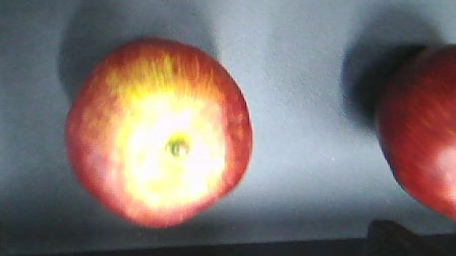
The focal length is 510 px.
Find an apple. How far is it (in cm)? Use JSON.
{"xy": [160, 128], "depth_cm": 16.9}
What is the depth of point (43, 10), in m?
0.23
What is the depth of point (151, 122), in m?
0.17
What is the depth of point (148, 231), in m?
0.28
